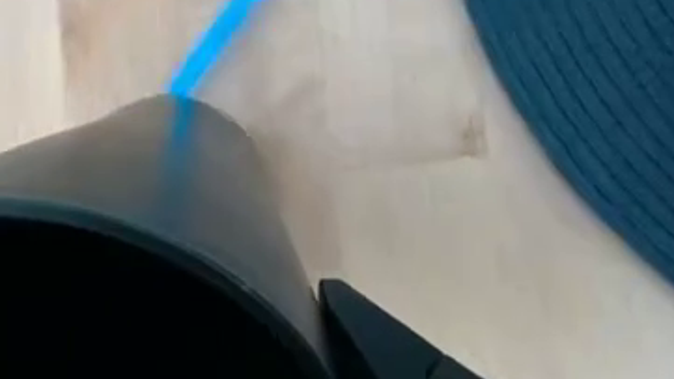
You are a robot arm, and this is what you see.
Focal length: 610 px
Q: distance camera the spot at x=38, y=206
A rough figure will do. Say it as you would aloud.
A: fifty-eight millimetres
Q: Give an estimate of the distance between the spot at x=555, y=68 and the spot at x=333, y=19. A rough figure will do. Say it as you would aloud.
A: sixty-six millimetres
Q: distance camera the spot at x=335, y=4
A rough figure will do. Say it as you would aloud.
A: one hundred ninety-three millimetres
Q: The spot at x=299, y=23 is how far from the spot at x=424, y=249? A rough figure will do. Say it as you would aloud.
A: eighty-one millimetres
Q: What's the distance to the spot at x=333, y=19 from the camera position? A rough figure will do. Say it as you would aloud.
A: one hundred ninety-three millimetres
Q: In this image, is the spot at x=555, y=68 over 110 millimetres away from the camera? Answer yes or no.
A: yes
